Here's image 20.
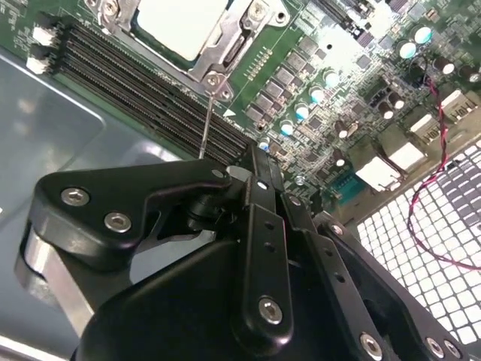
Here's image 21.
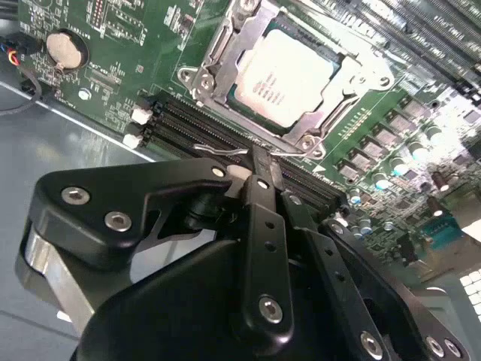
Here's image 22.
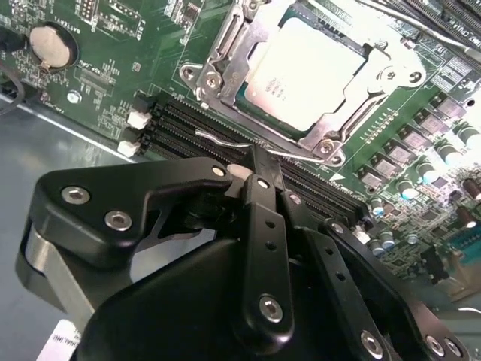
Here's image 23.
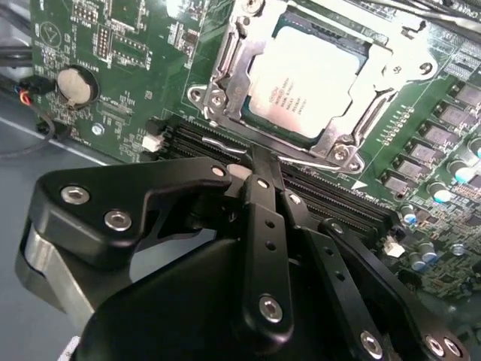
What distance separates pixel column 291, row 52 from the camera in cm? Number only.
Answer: 13.3
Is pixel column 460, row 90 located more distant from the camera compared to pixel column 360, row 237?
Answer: no
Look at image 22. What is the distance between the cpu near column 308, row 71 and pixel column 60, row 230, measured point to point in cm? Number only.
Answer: 11.9
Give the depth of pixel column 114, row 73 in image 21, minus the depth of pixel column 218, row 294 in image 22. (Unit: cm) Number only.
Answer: 11.0
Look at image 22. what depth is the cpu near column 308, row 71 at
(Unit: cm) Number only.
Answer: 13.8
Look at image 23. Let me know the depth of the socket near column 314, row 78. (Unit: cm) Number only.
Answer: 13.7
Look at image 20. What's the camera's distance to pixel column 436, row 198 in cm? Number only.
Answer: 15.8
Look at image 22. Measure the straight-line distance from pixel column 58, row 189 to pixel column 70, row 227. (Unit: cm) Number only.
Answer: 1.1
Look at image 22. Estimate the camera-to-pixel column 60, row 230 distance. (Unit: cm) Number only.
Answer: 6.6
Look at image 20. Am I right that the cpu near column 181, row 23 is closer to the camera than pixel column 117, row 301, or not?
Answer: no
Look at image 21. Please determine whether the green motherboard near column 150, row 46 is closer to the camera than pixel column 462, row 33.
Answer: no
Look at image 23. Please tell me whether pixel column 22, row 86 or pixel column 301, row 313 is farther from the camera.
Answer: pixel column 22, row 86
